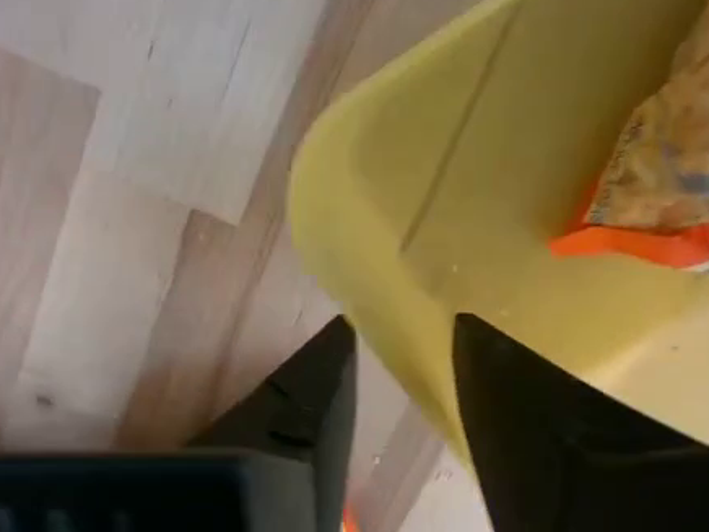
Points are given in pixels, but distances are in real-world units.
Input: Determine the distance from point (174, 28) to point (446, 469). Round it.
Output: 0.15 m
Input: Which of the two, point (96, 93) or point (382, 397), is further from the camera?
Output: Point (382, 397)
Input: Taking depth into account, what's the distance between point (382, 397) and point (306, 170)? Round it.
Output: 0.07 m
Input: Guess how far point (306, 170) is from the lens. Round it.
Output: 0.14 m
